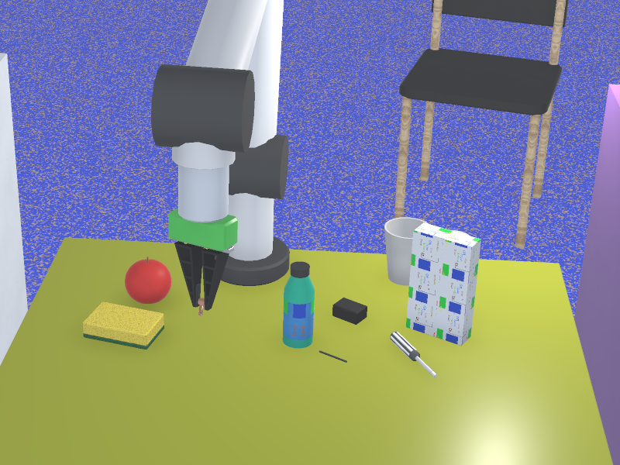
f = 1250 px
d(the box near column 442, row 283, the bottle near column 298, row 307)	0.23 m
distance from camera to the screwdriver near column 409, row 350	1.93 m
dist the sponge near column 123, row 325 to point column 98, row 317	0.05 m
the box near column 442, row 283 observed depth	1.95 m
point column 132, row 284 depth from viewpoint	2.03 m
sensor-to-bottle near column 298, row 307 distance	1.92 m
estimated 3D distance, point column 607, row 264 to the screwdriver near column 409, row 350	0.37 m
estimated depth of the sponge near column 123, row 325	1.95 m
